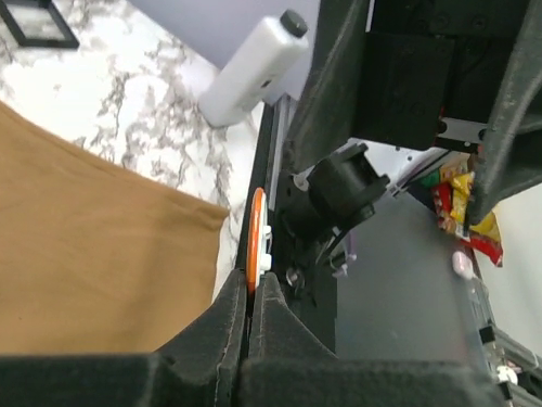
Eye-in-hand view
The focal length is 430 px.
what's the gap in depth from the spot at 179,356 to the spot at 120,34
Use cm. Along the optical axis, the spot at 120,34 lies beyond the spot at 179,356 by 51.5 centimeters.
depth of the brooch at 255,245
Use cm. From the lens, the brooch at 255,245 is about 12.8 centimeters away.
Who's closer to the camera, the spot at 470,52 or the spot at 145,134? The spot at 470,52 and the spot at 145,134 differ in depth, and the closer of them is the spot at 470,52.
Camera distance of the spot at 25,236? Use cm. Seen from the camera, the spot at 25,236 lies at a depth of 35.1 centimeters.
